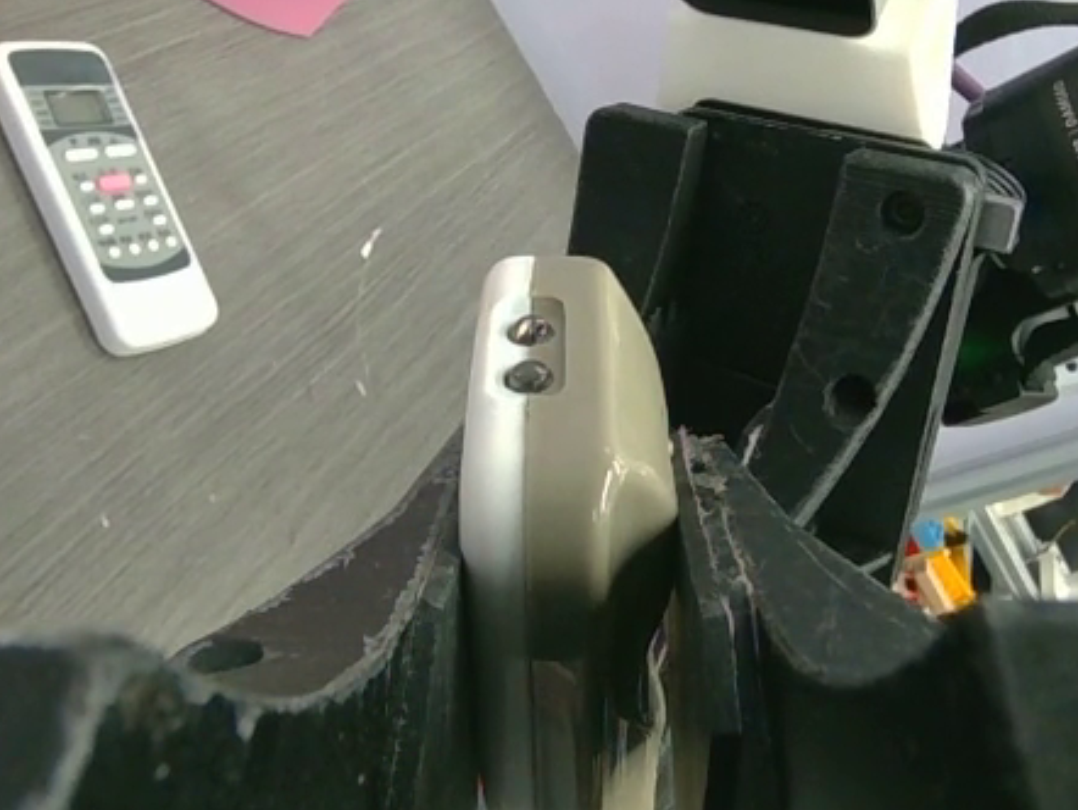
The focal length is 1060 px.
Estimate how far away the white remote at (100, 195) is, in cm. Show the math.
Physical span ≈ 13.4 cm
Edge pixels: (32, 43), (169, 345)
Span in pixels = √((169 − 32)² + (345 − 43)²) = 332 px
Depth = focal length × physical span / span in pixels = 1060 × 13.4 / 332 = 42.8 cm
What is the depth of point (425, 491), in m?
0.113
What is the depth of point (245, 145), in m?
0.529
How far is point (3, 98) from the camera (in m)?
0.410
